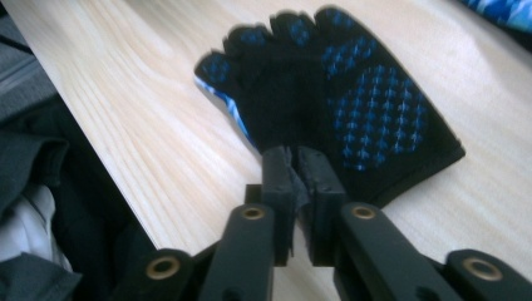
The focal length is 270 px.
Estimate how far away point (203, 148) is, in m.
0.135
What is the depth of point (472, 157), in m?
0.120
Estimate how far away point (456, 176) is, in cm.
11.7
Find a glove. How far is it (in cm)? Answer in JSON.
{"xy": [316, 90], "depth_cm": 13.0}
